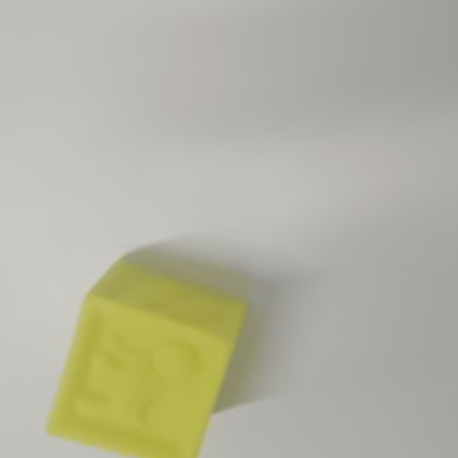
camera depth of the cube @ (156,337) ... 307mm.
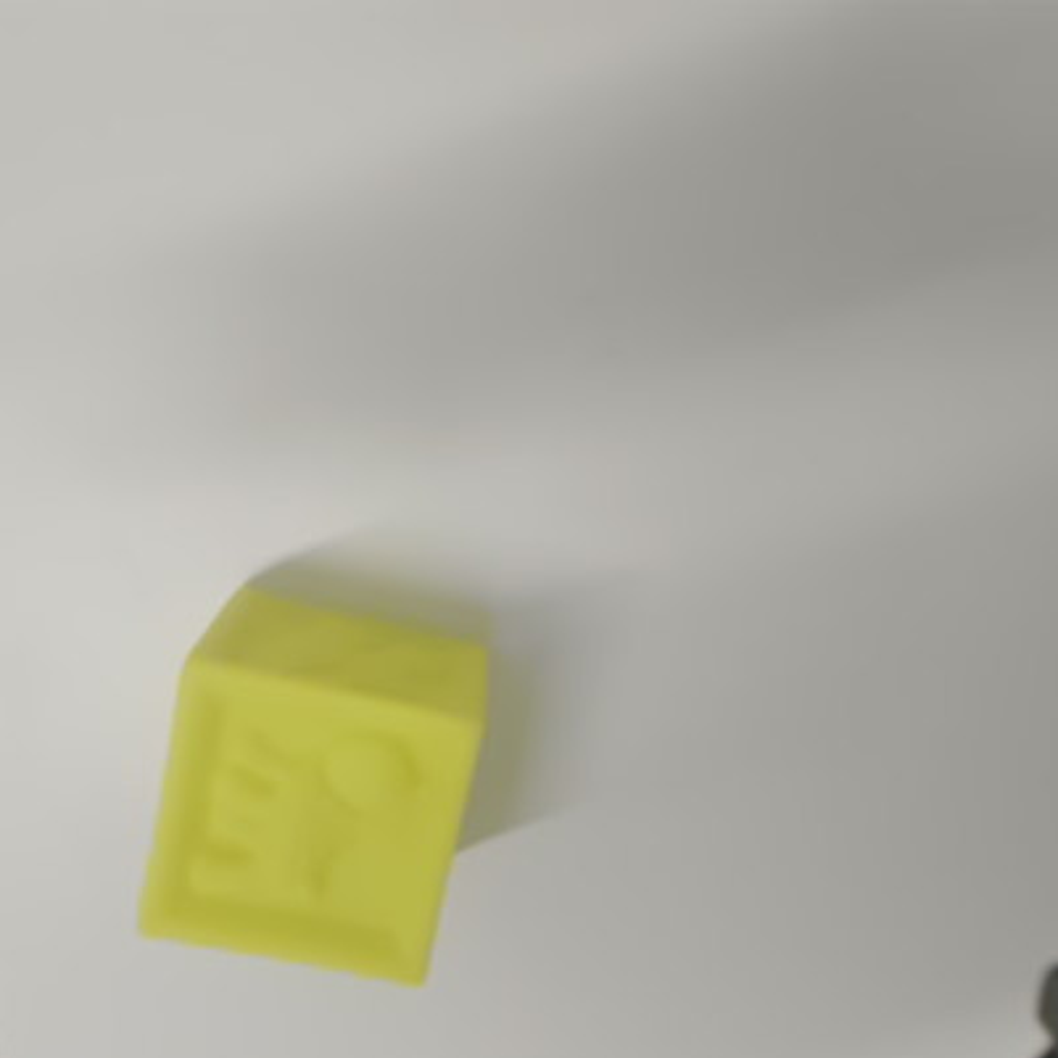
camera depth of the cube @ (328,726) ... 238mm.
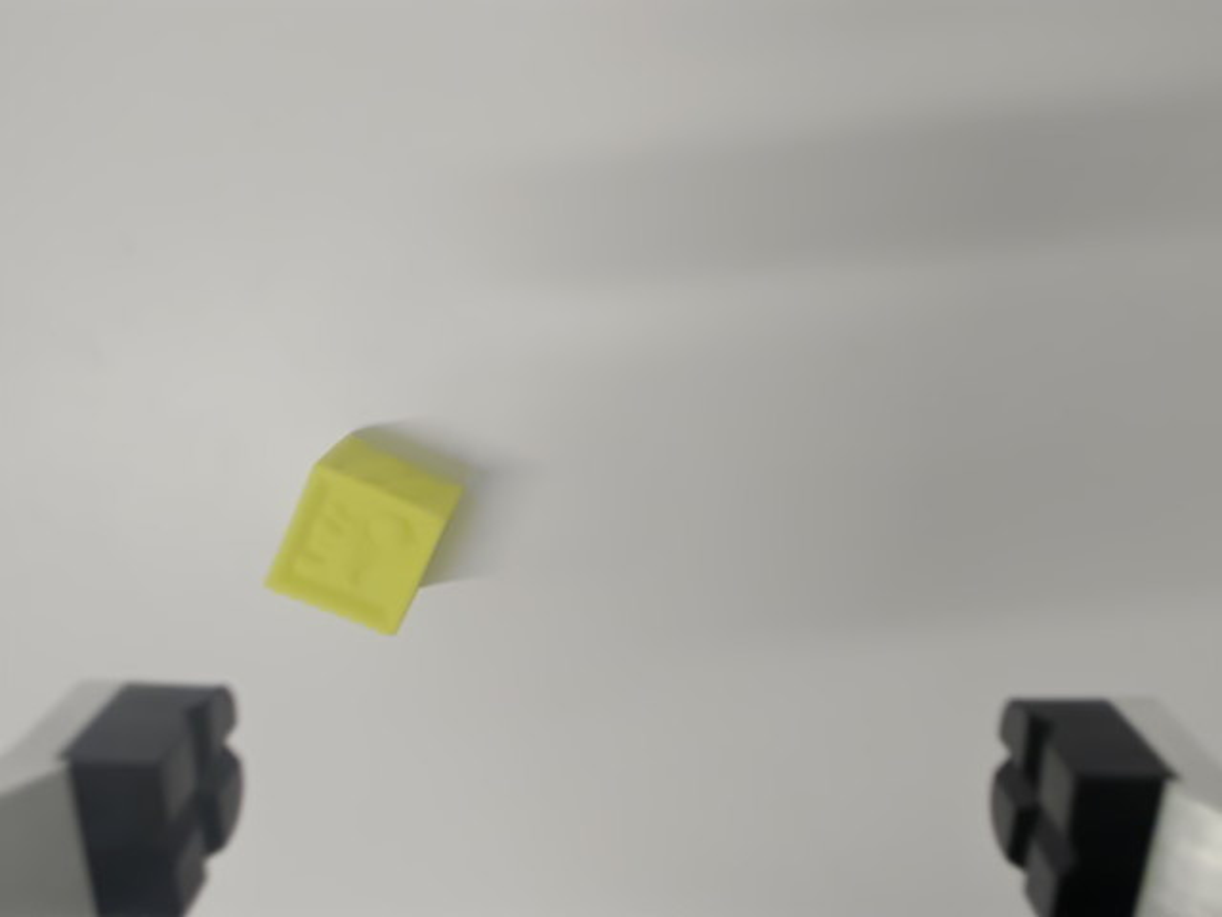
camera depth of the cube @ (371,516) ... 373mm.
